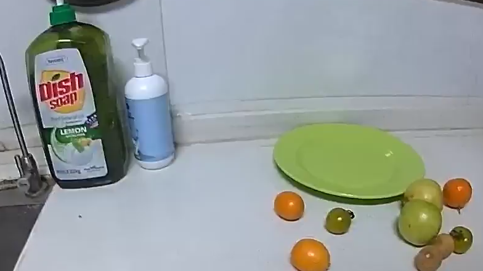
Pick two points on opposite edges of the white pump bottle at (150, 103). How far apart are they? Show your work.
True span ≈ 6.0 cm
Edge pixels: (125, 106), (169, 101)
Apparent span = √((169 - 125)² + (106 - 101)²) = 44 px
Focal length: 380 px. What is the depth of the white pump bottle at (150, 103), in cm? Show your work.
Depth = focal length · true span / apparent span = 380 · 6.0 / 44 = 51.8 cm
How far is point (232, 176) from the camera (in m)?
0.519
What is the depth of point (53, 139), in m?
0.464
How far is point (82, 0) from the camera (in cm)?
46.7
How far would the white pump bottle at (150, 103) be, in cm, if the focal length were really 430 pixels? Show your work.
Depth = focal length · true span / apparent span = 430 · 6.0 / 44 = 58.6 cm
